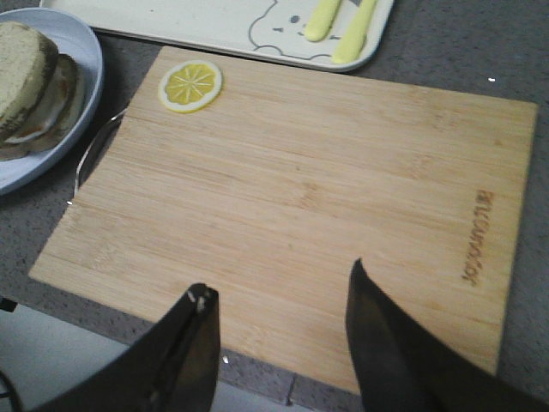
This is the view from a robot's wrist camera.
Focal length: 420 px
For a grab at the centre of this view, which way would the grab be too far relative to the pale blue plate at 73,36, left or right?
Answer: right
Which vertical edge of the frame is not the closest one to the thick tan brown-crusted bread slice at 29,53, left or right?
Answer: right
